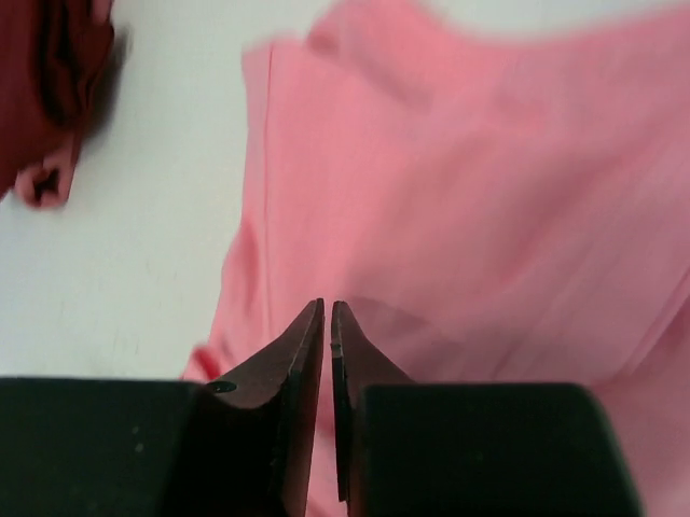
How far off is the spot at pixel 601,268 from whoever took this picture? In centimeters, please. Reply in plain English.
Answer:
The spot at pixel 601,268 appears at a camera distance of 12.8 centimeters.
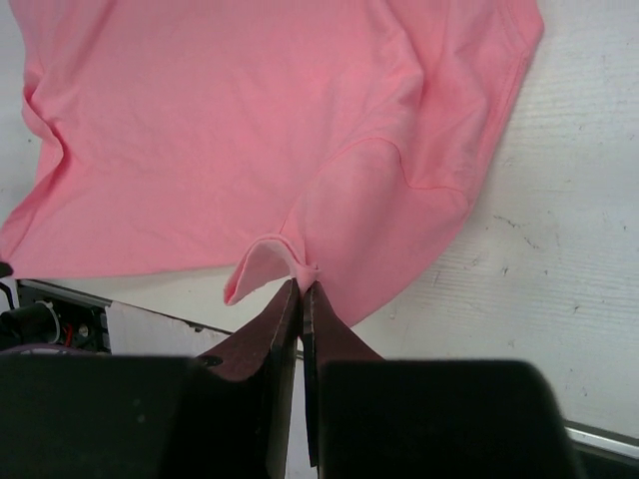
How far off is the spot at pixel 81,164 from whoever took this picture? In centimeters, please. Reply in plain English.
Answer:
The spot at pixel 81,164 appears at a camera distance of 48.8 centimeters.
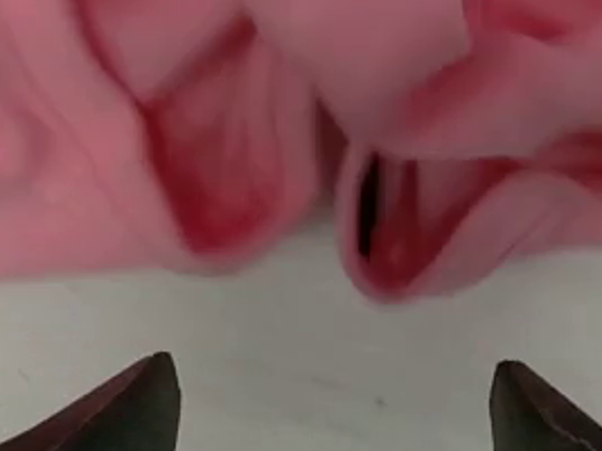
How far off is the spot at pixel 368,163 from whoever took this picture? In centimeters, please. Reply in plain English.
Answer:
The spot at pixel 368,163 appears at a camera distance of 15.3 centimeters.
